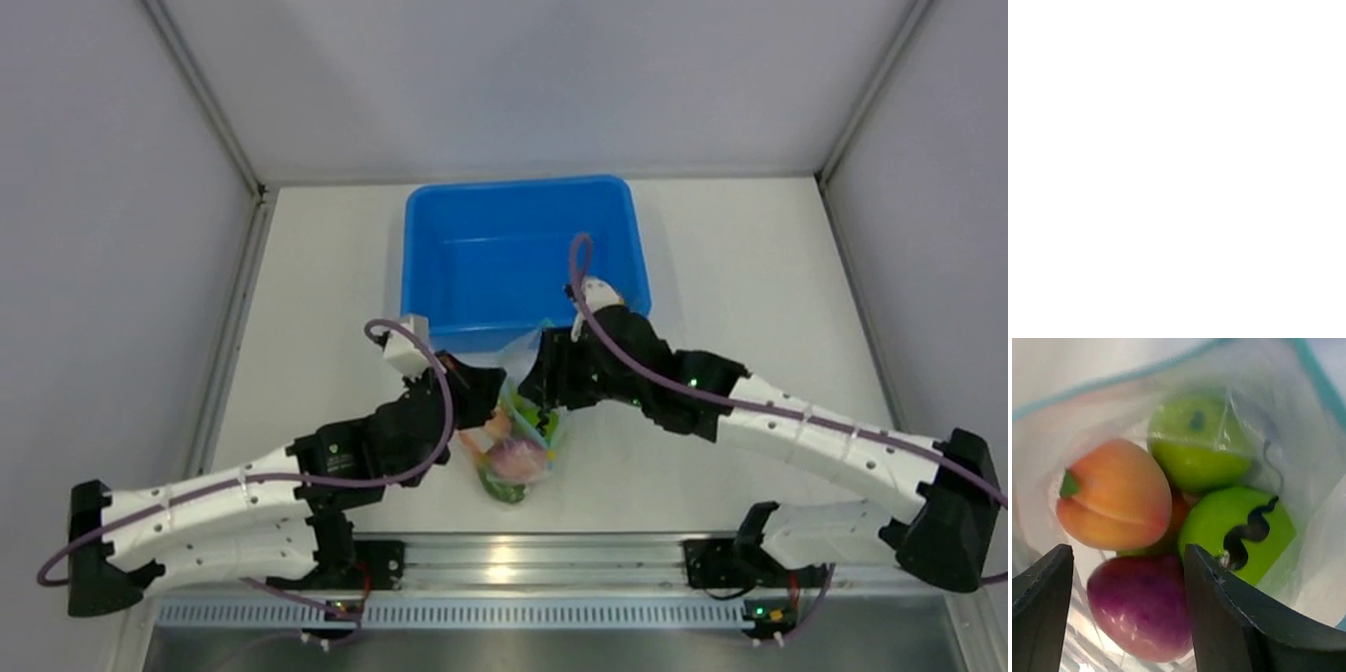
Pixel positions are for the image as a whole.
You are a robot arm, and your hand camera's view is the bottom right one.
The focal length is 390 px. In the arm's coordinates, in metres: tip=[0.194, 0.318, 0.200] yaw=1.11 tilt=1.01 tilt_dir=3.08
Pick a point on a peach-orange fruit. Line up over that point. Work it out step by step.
Peach-orange fruit: pixel (1113, 496)
Going straight down, the gripper lands at: (1218, 535)
Offset right in the image: about -0.051 m
Offset up in the image: about 0.023 m
Image right, in the arm's axes = (cos(yaw), sin(yaw)) = (cos(1.11), sin(1.11)) = (0.445, 0.896)
Image up, in the arm's axes = (-sin(yaw), cos(yaw)) = (-0.896, 0.445)
Move = offset right * image right + offset up * image up = -0.051 * (0.445, 0.896) + 0.023 * (-0.896, 0.445) = (-0.043, -0.035) m
New position = tip + move = (0.194, 0.318) + (-0.043, -0.035) = (0.151, 0.283) m
Distance to move = sqrt((-0.043)^2 + (-0.035)^2) = 0.055 m
Already lined up (within 0.02 m)? 0.055 >= 0.02, so no
